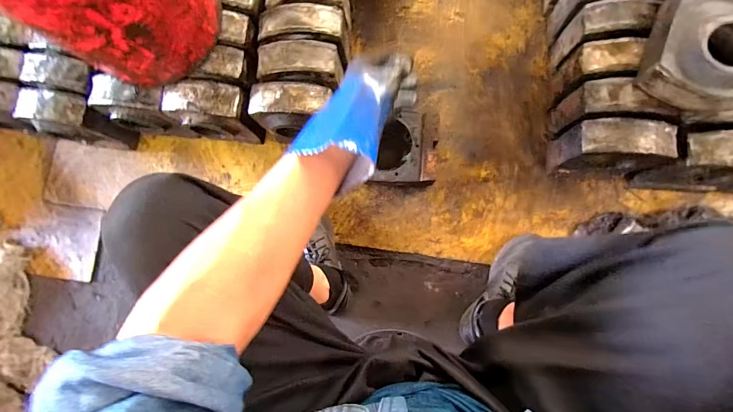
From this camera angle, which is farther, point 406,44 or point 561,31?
point 406,44

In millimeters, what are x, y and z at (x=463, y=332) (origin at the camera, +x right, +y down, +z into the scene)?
(208, 272, 735)

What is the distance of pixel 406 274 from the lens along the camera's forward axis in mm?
781

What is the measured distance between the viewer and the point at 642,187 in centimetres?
75.4

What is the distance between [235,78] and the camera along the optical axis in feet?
2.275

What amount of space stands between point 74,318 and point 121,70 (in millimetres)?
662

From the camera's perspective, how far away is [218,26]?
680mm

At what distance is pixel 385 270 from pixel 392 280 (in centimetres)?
2.9

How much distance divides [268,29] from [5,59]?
0.591 metres

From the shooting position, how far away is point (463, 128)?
80.8cm

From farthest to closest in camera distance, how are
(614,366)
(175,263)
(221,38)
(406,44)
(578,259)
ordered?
(406,44)
(221,38)
(578,259)
(614,366)
(175,263)

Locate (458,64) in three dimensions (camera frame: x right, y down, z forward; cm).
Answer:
(22.3, -34.4, 83.1)

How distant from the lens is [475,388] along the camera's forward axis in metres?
0.388

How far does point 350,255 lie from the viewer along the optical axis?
797mm

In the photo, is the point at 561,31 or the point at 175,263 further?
the point at 561,31

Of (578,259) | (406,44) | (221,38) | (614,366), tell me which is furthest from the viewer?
(406,44)

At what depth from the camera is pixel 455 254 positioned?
2.561ft

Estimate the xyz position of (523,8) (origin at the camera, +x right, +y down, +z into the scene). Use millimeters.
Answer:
(382, -480, 834)

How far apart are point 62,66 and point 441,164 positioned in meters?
0.854

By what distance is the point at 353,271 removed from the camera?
0.792 meters

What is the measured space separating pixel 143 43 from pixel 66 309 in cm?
72.1

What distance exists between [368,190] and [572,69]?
484 mm
